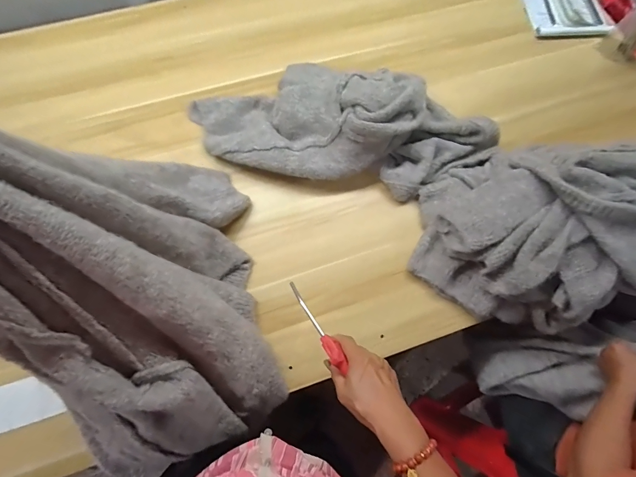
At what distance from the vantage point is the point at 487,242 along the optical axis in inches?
23.05

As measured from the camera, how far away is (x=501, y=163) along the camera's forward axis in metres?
0.651

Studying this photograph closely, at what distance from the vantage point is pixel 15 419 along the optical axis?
21.74 inches

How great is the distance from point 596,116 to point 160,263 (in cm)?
100.5

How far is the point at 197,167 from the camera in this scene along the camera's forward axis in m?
0.678

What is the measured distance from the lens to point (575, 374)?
66.4 centimetres

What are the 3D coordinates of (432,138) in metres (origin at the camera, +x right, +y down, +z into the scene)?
(0.246, -0.213, 0.706)

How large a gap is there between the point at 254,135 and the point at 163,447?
1.907 ft

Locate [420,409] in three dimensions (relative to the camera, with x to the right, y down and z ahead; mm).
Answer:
(367, 611, 1175)

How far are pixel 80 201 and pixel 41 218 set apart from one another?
0.058m

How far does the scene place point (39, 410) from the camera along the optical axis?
56.6cm

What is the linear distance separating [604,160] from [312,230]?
0.537m

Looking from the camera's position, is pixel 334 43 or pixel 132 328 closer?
pixel 132 328

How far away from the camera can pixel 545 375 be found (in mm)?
667

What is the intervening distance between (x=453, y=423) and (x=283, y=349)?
759 mm

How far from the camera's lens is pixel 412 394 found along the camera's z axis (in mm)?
1246

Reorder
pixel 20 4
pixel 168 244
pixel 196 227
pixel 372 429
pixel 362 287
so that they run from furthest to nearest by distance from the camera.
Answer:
pixel 20 4 → pixel 362 287 → pixel 196 227 → pixel 168 244 → pixel 372 429

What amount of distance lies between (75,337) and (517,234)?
678 millimetres

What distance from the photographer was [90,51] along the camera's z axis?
77.4cm

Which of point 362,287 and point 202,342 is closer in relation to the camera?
point 202,342

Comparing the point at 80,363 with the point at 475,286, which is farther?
the point at 475,286

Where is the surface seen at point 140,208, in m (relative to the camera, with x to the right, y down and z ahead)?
(-0.240, -0.041, 0.445)

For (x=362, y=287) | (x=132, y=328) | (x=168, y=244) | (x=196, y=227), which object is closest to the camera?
(x=132, y=328)
